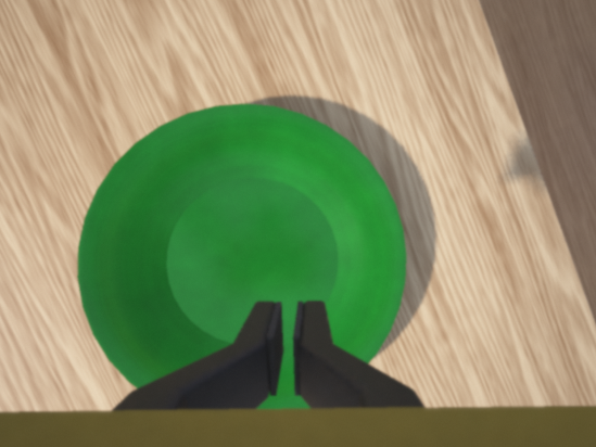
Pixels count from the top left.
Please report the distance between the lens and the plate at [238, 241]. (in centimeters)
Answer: Roughly 22.5 centimeters.
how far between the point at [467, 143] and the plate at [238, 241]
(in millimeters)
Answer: Roughly 181 millimeters.
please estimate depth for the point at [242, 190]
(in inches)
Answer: Roughly 8.9 inches.
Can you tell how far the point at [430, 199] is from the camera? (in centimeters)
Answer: Roughly 23.9 centimeters.
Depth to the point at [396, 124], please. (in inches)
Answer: Roughly 9.3 inches.
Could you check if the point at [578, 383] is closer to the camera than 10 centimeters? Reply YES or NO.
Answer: NO.
